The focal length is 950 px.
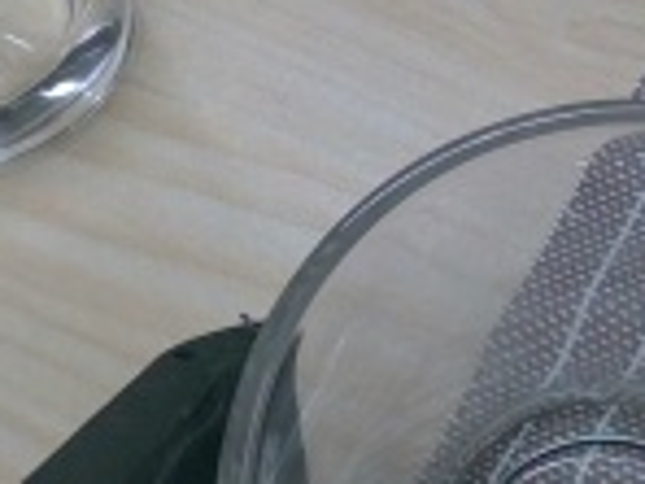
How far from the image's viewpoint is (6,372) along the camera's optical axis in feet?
0.620

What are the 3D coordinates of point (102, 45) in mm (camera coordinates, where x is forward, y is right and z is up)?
(210, -42, 39)

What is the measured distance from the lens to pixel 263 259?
0.188m

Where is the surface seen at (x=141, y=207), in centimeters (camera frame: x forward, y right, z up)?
(20.0, -3.4, 0.6)

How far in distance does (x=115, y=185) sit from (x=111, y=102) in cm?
2.0

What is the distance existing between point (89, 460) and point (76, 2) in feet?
0.496

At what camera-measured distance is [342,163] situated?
0.195 m

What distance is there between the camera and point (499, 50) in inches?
7.88

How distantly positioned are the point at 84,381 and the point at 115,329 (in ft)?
0.036

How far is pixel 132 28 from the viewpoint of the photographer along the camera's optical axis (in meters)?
0.221

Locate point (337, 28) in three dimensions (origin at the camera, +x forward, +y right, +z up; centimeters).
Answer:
(21.1, 0.4, 4.5)

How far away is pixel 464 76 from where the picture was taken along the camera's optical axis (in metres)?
0.199

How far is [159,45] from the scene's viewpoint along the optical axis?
8.57 inches

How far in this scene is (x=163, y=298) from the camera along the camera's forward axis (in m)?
0.189

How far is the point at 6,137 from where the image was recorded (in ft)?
0.669

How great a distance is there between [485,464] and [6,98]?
115 millimetres

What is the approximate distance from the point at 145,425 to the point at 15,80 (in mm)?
138

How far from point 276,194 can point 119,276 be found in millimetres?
33
